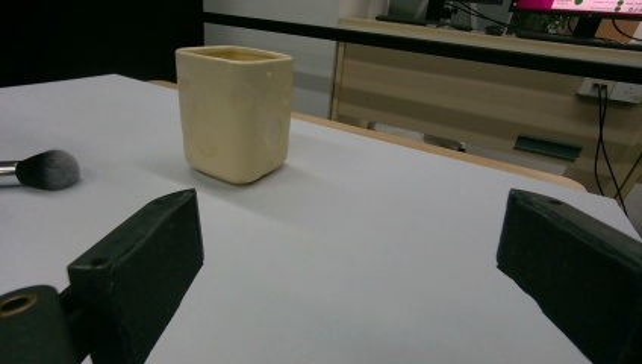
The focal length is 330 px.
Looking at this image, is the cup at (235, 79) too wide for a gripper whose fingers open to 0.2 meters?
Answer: no
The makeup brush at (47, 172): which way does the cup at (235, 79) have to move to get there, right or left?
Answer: left
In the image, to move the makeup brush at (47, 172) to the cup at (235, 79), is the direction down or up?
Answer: up
